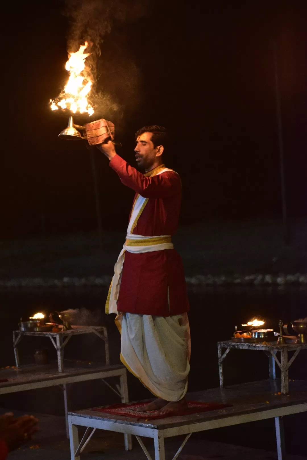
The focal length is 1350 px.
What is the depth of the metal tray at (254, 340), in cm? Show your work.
Edge pixels: (231, 340), (277, 339)
Actual size ≈ 27.1 cm
Size in the image = √((277 − 231)² + (340 − 339)²) = 46 px
Distance = focal length × actual size ÷ size in the image = 1350 × 27.1 ÷ 46 = 795.3 cm
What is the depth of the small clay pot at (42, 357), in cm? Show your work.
Edge pixels: (41, 349), (41, 364)
Actual size ≈ 11.5 cm
Size in the image = 364 − 349 = 15 px
Distance = focal length × actual size ÷ size in the image = 1350 × 11.5 ÷ 15 = 1035.0 cm
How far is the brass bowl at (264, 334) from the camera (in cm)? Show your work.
Edge pixels: (251, 334), (274, 334)
Actual size ≈ 13.6 cm
Size in the image = 274 − 251 = 23 px
Distance = focal length × actual size ÷ size in the image = 1350 × 13.6 ÷ 23 = 798.3 cm
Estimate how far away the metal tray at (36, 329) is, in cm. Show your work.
Edge pixels: (19, 328), (52, 328)
Actual size ≈ 24.1 cm
Size in the image = 52 − 19 = 33 px
Distance = focal length × actual size ÷ size in the image = 1350 × 24.1 ÷ 33 = 985.9 cm
